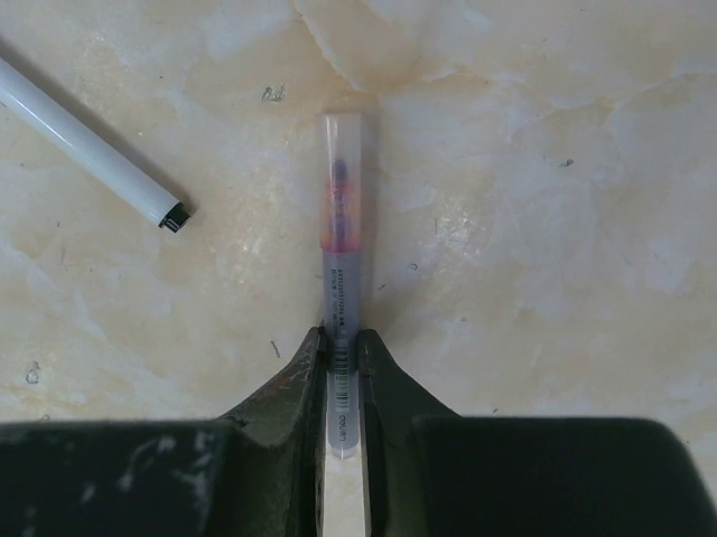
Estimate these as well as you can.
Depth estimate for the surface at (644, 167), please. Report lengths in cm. 12.8
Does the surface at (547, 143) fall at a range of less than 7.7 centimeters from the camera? no
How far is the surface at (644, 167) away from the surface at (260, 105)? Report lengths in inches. 4.5
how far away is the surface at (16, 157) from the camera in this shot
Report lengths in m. 0.129
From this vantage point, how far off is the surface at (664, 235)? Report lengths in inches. 5.4
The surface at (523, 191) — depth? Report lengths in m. 0.132
